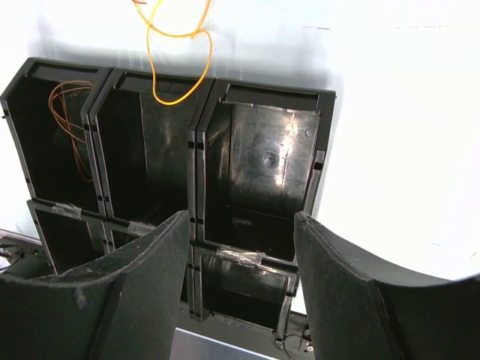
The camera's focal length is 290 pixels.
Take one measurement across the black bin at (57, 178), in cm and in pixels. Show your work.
Real size ≈ 17.9 cm
Opposite edges: (50, 202), (56, 62)
Size in pixels = √((56 - 50)² + (202 - 62)²) = 140 px
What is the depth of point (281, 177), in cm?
36.0
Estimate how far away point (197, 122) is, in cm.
28.0
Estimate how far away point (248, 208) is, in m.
0.39
